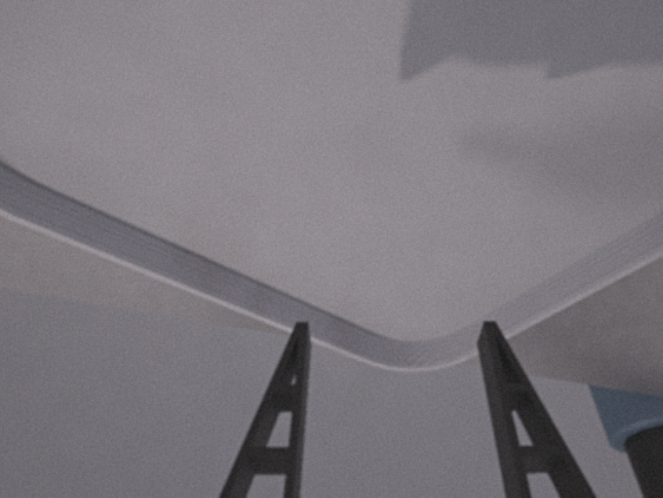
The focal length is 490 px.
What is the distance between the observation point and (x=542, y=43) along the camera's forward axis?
0.187 m

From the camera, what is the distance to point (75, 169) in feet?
0.794

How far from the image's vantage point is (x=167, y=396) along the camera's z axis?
2.335m

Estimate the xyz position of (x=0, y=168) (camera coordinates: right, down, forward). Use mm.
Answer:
(-156, -38, 242)

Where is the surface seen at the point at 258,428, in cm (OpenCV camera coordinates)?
(-1.7, 4.2, 11.5)

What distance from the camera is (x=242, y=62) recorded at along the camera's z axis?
0.199m

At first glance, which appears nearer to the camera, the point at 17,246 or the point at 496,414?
the point at 496,414

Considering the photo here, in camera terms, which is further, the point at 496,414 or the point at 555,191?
the point at 555,191

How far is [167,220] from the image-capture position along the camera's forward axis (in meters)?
0.266

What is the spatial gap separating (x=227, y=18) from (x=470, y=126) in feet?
0.362

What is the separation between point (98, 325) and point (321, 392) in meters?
0.989

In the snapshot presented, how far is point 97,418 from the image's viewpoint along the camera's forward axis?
2.525 m

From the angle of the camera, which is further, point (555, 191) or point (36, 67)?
point (555, 191)

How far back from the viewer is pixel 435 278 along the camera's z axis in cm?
29.6

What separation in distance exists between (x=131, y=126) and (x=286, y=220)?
8.5cm

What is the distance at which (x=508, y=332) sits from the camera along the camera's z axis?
300mm

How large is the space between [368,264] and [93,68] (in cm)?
16.7
